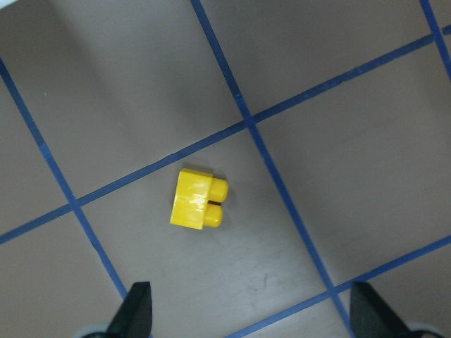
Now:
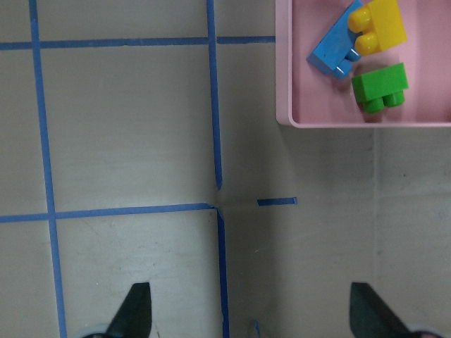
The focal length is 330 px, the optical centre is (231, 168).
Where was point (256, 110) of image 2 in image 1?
out of view
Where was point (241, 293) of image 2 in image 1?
out of view
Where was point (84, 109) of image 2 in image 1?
[334, 166]
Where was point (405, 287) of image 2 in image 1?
out of view
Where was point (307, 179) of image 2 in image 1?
out of view
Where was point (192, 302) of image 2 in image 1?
out of view
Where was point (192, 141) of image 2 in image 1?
out of view
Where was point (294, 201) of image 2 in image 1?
out of view
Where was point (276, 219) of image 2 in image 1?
out of view
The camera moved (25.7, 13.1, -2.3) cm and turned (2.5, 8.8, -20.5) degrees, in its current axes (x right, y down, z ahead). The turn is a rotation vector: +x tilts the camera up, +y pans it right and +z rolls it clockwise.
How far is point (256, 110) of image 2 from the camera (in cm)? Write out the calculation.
Match in image 1: out of view, so can't triangulate
Estimated depth ≈ 47.0 cm
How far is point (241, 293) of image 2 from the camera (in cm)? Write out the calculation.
Match in image 1: out of view, so can't triangulate
Estimated depth ≈ 51.0 cm
